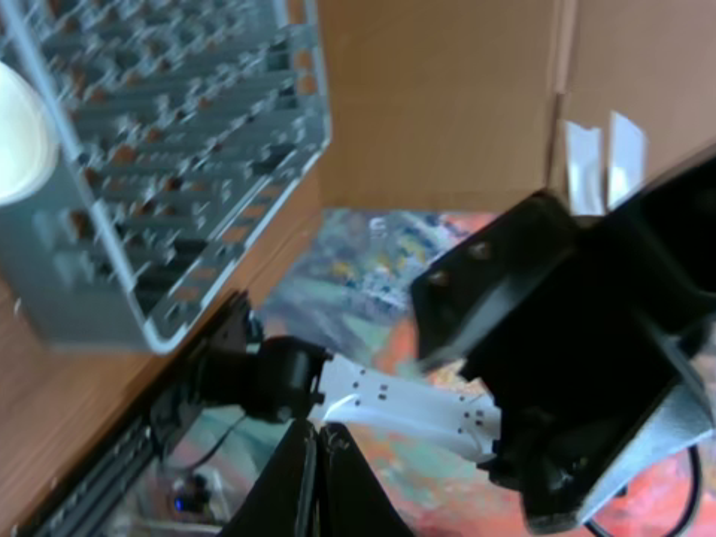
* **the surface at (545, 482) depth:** 17 cm
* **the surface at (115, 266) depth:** 31 cm
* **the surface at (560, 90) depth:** 80 cm
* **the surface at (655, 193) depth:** 17 cm
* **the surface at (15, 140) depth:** 24 cm
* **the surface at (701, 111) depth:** 77 cm
